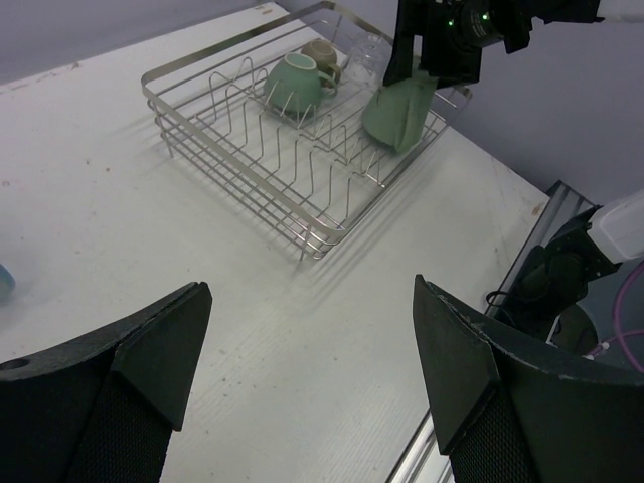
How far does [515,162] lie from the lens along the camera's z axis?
2.565 feet

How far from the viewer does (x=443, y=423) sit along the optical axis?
0.360 feet

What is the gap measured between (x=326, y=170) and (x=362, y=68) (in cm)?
17.4

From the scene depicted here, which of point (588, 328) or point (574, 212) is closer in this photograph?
point (588, 328)

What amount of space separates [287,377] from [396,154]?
41.2 cm

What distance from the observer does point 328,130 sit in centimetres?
65.1

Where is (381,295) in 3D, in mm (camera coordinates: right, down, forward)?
(69, 66, 508)

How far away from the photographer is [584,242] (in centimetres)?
44.5

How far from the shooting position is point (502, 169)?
724 millimetres

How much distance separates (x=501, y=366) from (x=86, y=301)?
43.9 cm

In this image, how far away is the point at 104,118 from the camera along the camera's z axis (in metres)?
0.55

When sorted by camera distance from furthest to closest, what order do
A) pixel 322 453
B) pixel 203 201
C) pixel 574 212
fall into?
1. pixel 574 212
2. pixel 203 201
3. pixel 322 453

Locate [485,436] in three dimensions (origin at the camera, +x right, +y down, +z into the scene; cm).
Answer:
(3.5, 4.3, 8.7)

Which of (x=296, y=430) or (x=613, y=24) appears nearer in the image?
(x=296, y=430)

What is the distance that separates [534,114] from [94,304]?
2.481ft

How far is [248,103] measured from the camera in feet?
2.09

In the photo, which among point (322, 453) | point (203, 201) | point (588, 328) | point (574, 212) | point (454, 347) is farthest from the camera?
point (574, 212)

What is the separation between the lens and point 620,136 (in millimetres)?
649

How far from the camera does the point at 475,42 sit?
433mm

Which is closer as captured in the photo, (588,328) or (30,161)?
(30,161)

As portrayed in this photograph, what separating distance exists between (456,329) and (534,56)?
0.73 meters

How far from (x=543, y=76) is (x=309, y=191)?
1.519 feet

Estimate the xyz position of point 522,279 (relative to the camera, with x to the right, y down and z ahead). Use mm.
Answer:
(276, 49, 553)
